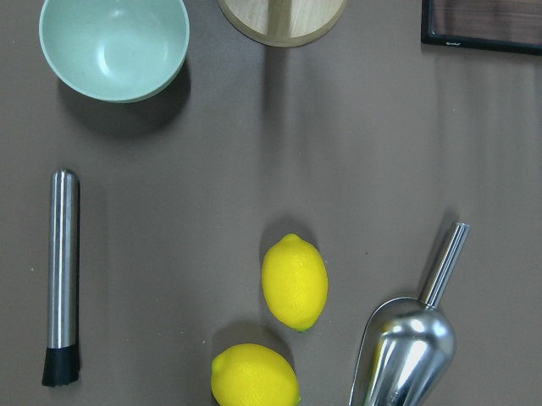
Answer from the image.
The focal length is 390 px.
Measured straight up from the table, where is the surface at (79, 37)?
around 22 mm
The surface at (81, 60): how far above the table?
around 22 mm
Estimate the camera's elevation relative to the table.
around 417 mm
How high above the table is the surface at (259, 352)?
around 39 mm
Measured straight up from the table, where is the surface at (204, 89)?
around 0 mm
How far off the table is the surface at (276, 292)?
around 52 mm
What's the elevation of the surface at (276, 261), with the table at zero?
around 50 mm
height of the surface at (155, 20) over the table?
around 16 mm
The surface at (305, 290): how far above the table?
around 59 mm
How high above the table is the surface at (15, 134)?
around 0 mm
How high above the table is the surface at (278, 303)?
around 52 mm
